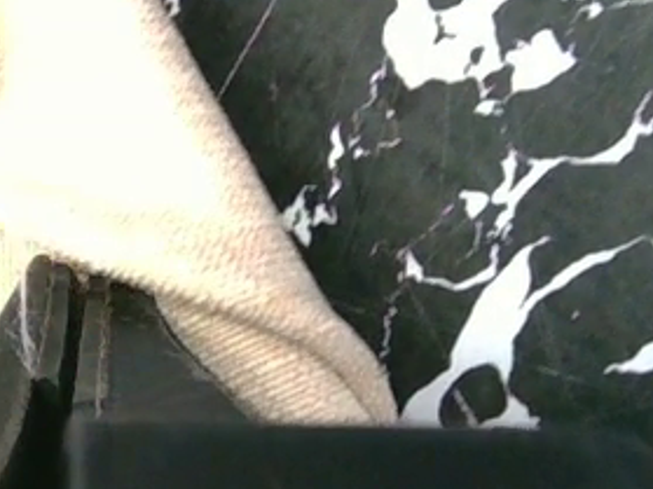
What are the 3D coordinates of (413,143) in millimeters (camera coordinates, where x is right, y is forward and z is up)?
(11, 135, 13)

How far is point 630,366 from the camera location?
12.2cm

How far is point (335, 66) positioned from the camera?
0.140 m

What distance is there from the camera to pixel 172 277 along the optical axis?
121 mm

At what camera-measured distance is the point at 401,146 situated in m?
0.135

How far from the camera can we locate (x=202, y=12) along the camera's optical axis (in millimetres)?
151

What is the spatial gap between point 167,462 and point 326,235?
0.107 m

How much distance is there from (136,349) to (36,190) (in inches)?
1.26

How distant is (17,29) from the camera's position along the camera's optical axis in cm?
12.7

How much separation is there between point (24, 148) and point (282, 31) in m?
0.042

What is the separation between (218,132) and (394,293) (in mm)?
31

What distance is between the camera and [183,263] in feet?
0.399

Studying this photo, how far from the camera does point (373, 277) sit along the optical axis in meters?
0.137

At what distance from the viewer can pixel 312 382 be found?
4.92 inches

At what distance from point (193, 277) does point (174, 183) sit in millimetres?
12

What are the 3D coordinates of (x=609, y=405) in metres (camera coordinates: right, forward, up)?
(0.031, 0.123, -0.018)

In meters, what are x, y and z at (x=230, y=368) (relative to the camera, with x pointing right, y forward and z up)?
(-0.012, 0.124, -0.015)

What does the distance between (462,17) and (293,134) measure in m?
0.028
